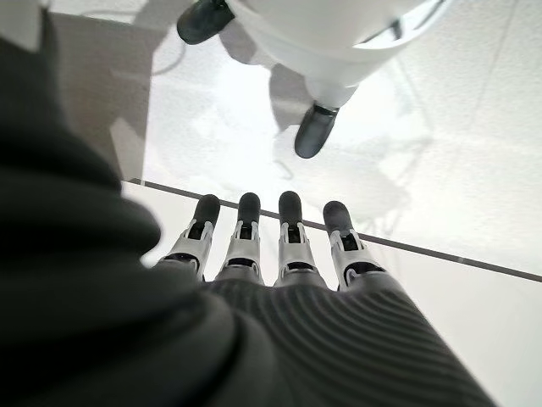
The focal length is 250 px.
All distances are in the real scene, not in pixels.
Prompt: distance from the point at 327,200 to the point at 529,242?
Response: A string stretched from the point at 327,200 to the point at 529,242 would measure 0.449m.

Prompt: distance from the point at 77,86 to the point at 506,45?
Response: A string stretched from the point at 77,86 to the point at 506,45 would measure 0.941m.

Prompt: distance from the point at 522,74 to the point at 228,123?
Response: A string stretched from the point at 522,74 to the point at 228,123 would measure 0.596m.

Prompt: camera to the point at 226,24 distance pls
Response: The camera's distance to the point at 226,24 comes out to 0.529m.

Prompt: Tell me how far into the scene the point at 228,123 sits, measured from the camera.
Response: The point at 228,123 has a depth from the camera of 0.597m.

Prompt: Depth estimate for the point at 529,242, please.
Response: The camera is separated from the point at 529,242 by 0.545m.

